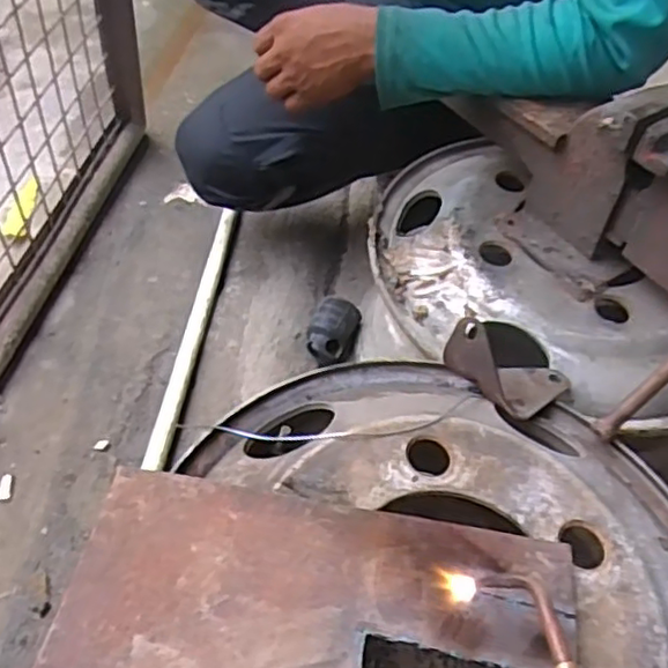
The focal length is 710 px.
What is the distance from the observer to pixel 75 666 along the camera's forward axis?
0.415 m

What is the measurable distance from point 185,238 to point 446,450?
60.5cm

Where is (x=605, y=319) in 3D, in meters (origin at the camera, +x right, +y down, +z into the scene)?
(0.252, -0.013, 0.666)

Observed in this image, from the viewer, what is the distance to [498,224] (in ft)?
2.445

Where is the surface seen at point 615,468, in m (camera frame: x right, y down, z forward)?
(0.232, 0.111, 0.590)

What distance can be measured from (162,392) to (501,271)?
39.9 centimetres

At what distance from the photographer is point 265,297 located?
3.030 feet

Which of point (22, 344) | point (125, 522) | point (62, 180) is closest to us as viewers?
point (125, 522)

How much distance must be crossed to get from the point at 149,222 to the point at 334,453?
2.035ft

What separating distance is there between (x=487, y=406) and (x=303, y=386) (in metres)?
0.156

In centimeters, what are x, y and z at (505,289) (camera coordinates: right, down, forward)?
(16.6, -4.3, 69.1)

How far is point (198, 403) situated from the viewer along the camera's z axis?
2.635 feet

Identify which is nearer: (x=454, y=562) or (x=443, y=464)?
(x=454, y=562)

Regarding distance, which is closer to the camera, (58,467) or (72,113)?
(58,467)

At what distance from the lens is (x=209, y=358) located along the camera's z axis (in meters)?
0.843

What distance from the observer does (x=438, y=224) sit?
29.60 inches

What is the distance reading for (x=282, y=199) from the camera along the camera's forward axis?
0.907m

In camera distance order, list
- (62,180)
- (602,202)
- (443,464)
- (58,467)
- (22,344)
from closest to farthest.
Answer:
(443,464), (602,202), (58,467), (22,344), (62,180)

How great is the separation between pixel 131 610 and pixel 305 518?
123mm

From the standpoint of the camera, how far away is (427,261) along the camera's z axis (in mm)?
732

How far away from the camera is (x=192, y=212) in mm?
1061

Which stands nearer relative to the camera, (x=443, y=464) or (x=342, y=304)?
(x=443, y=464)

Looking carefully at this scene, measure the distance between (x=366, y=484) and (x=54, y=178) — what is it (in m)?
0.631
